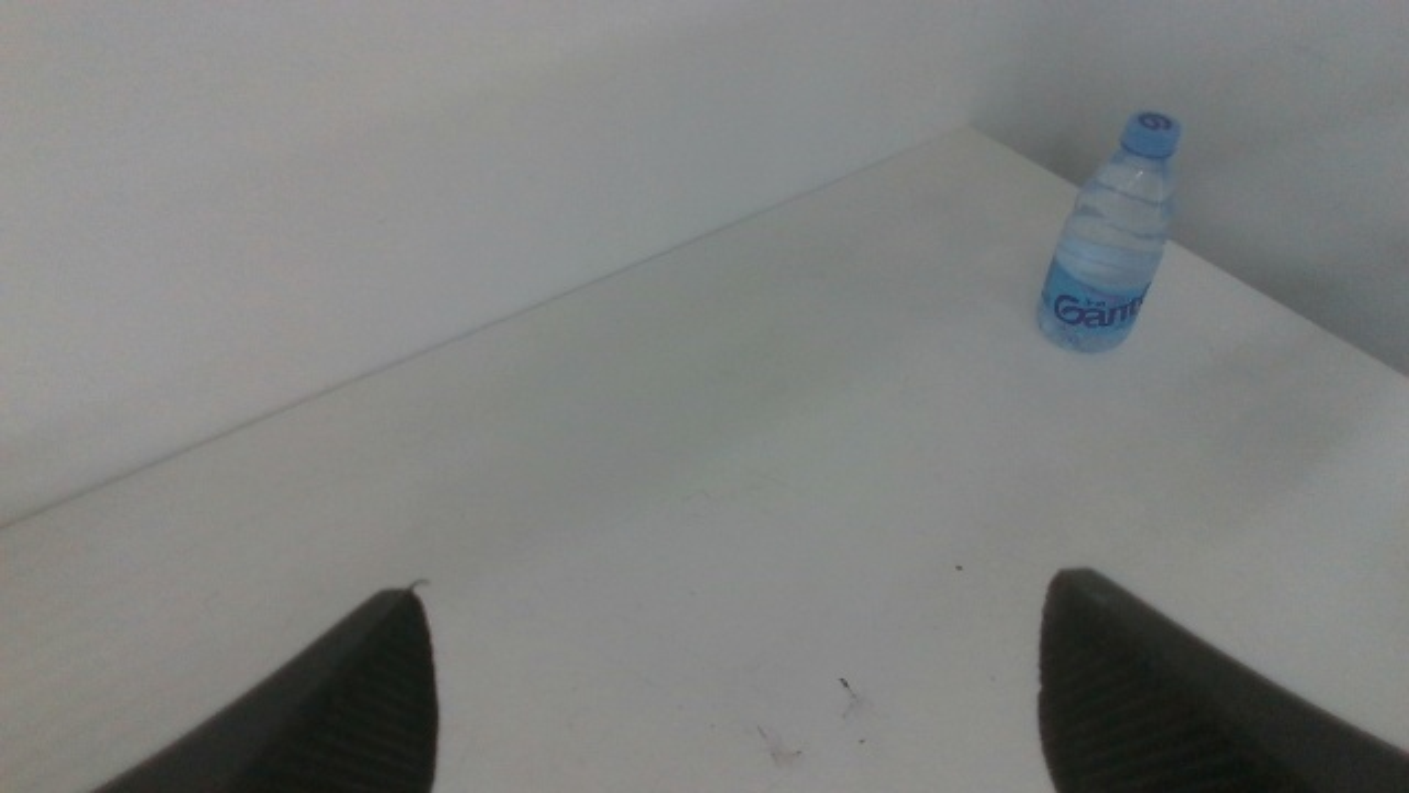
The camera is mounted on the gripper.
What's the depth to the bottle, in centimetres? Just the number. 61.8
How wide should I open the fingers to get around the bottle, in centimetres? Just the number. 5.9
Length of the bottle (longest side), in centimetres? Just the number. 16.2
